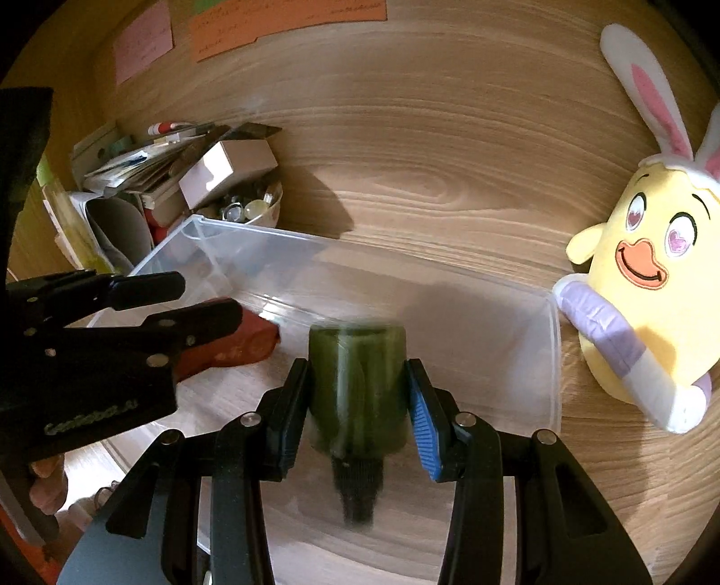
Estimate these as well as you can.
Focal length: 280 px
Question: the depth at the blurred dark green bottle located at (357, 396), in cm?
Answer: 9.7 centimetres

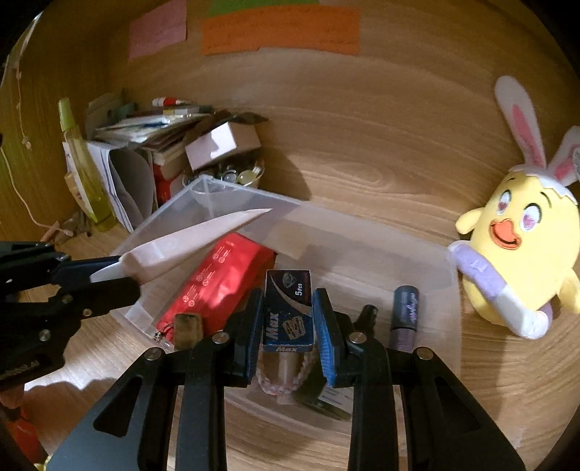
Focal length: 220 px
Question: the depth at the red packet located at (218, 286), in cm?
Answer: 19.2 centimetres

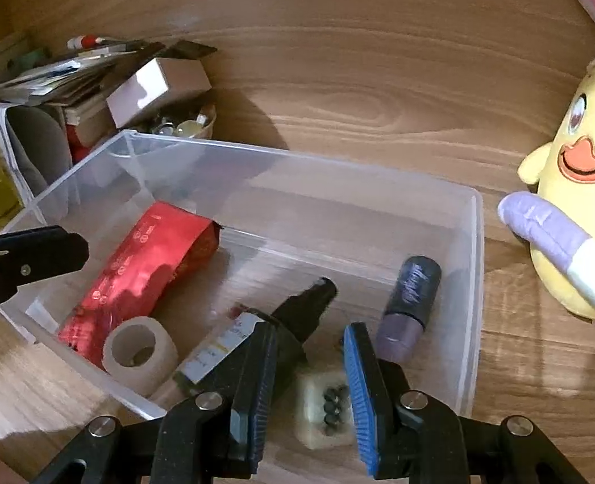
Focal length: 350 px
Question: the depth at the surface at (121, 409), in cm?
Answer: 16.5 centimetres

